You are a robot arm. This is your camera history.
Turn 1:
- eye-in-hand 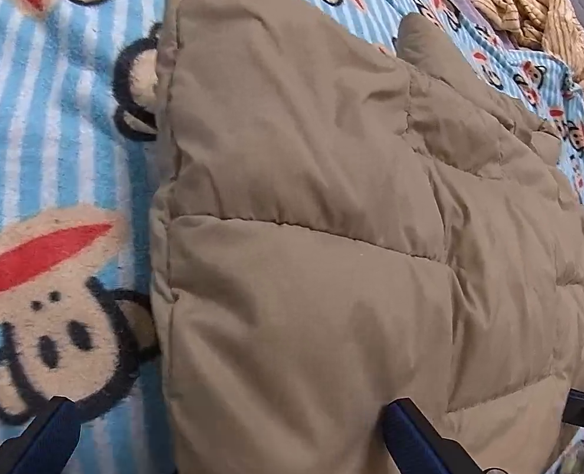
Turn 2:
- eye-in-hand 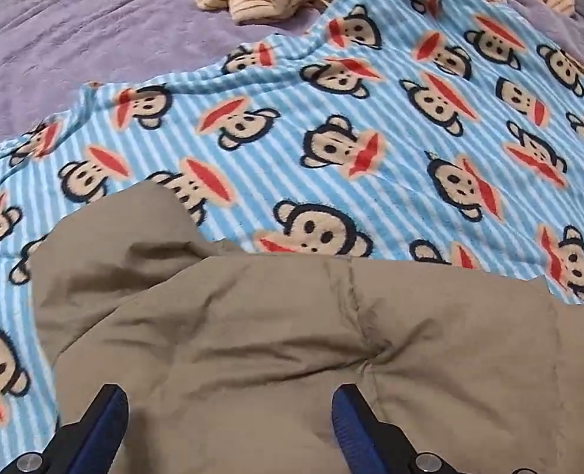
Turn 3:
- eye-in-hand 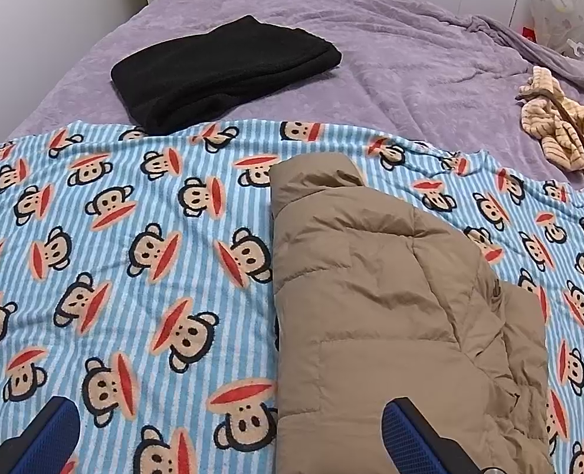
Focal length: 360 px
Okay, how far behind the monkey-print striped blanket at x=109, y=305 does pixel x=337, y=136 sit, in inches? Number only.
8.4
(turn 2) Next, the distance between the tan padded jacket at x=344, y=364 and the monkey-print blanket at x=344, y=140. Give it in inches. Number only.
10.1
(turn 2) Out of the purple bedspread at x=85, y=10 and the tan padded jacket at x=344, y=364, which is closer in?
tan padded jacket
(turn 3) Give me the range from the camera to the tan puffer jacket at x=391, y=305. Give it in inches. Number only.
12.2
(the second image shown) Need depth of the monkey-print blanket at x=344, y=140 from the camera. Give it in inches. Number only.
13.3
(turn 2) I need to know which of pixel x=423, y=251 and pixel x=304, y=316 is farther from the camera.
pixel x=423, y=251
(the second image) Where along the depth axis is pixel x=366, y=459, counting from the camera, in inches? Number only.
3.2
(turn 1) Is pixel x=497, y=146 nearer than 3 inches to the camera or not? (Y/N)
N
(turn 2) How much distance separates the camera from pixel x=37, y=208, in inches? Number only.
11.6
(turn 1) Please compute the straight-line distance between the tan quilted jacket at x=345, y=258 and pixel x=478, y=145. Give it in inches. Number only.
5.2
